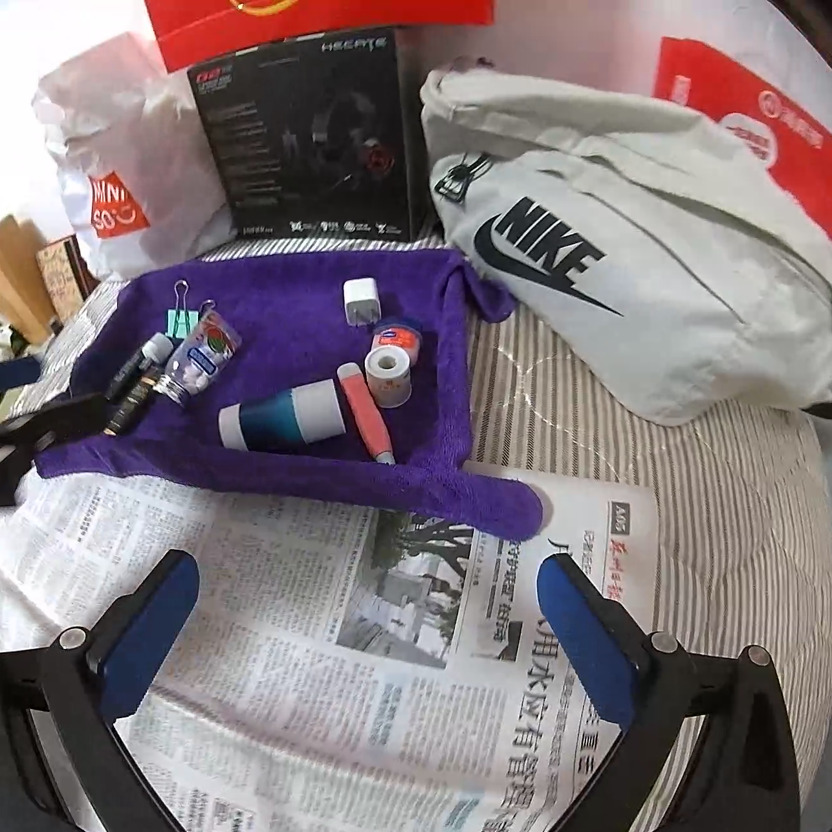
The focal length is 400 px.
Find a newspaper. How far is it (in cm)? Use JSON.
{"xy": [365, 673], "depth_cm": 18.3}
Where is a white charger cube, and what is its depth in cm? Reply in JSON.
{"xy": [361, 302], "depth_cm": 29.2}
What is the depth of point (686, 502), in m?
0.205
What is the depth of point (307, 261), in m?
0.324
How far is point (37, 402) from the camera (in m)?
0.335
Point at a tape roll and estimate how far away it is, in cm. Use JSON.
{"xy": [387, 366], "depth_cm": 25.5}
